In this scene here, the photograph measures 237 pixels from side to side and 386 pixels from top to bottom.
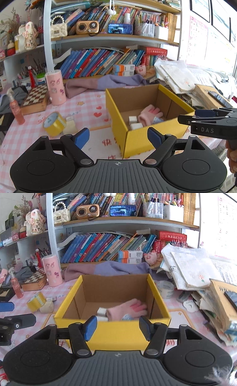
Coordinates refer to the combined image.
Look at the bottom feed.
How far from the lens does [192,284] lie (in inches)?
16.41

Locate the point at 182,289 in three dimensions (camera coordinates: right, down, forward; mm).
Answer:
(251, 0, 416)

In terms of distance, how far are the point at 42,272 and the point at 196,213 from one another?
109.5 cm

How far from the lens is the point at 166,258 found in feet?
1.730

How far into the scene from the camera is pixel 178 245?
0.655 metres

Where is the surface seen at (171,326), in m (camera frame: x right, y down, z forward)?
(0.171, 0.117, 0.334)

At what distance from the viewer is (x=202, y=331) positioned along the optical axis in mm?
299

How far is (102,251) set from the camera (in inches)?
28.99

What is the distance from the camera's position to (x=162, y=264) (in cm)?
52.2

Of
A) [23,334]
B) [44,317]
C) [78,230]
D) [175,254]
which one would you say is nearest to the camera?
[23,334]

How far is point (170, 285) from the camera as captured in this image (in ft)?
1.617

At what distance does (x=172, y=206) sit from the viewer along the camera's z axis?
0.483 metres

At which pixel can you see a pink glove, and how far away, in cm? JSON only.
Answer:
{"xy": [129, 310], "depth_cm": 39.1}

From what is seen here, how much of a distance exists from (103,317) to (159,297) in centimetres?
17.1

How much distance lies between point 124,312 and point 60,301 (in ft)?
0.925

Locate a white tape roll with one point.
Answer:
[166,288]

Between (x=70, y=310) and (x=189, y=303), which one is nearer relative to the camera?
(x=70, y=310)

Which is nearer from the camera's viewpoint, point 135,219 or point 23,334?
point 23,334

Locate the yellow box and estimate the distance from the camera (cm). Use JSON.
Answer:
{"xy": [115, 332], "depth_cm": 22.6}

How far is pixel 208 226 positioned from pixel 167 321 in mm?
807
